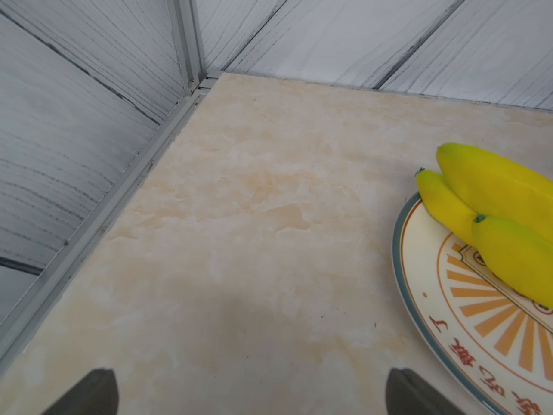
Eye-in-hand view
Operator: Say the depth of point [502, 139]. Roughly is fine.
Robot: 0.34 meters, roughly.
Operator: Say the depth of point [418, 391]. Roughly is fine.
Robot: 0.08 meters, roughly.
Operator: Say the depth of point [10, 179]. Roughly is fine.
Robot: 0.22 meters, roughly.
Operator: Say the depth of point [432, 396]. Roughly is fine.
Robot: 0.08 meters, roughly.
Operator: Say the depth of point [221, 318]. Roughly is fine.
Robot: 0.20 meters, roughly.
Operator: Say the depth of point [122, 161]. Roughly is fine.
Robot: 0.35 meters, roughly.
